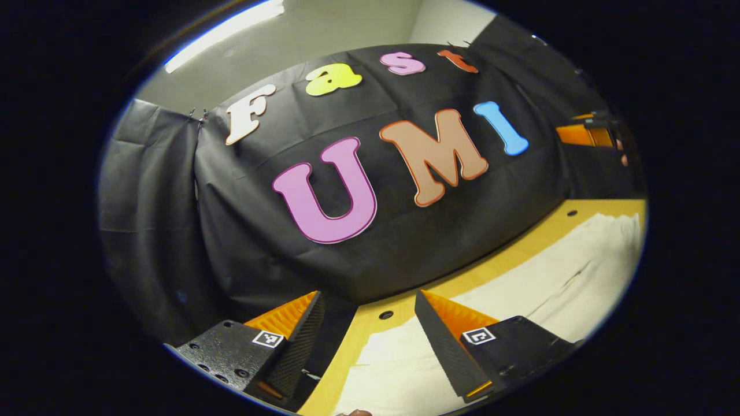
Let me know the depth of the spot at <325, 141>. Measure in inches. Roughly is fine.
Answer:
19 inches.
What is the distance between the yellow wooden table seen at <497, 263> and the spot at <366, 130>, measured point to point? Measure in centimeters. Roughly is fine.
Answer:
64 centimeters.
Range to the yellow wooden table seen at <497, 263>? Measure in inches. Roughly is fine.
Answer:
19 inches.
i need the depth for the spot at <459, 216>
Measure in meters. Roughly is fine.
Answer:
0.51 meters.
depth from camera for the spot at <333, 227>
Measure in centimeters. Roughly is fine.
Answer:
49 centimeters.
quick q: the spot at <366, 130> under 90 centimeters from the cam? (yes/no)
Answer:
Yes.
